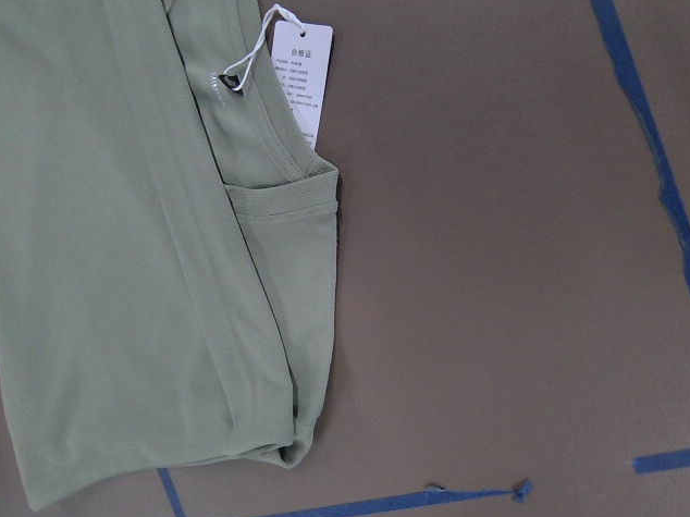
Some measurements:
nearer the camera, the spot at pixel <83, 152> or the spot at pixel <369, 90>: The spot at pixel <369, 90>.
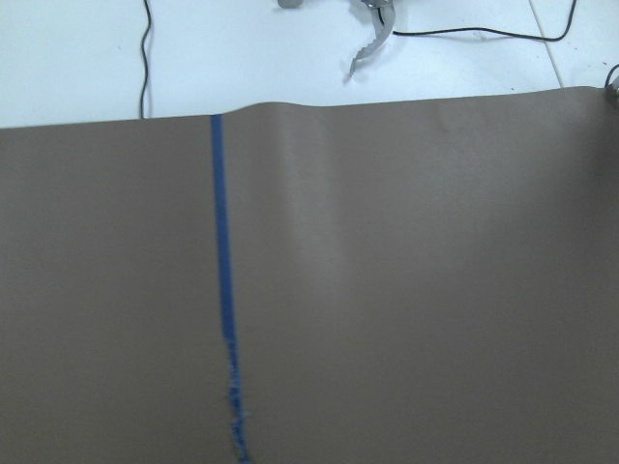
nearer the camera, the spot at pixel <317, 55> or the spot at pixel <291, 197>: The spot at pixel <291, 197>.
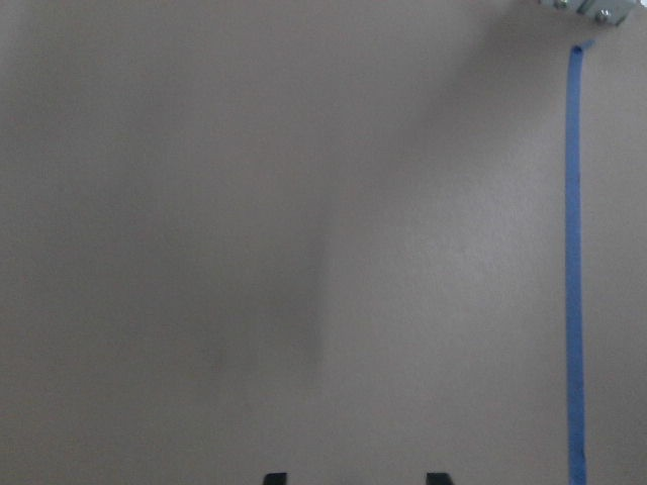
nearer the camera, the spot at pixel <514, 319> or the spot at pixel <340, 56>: The spot at pixel <514, 319>.
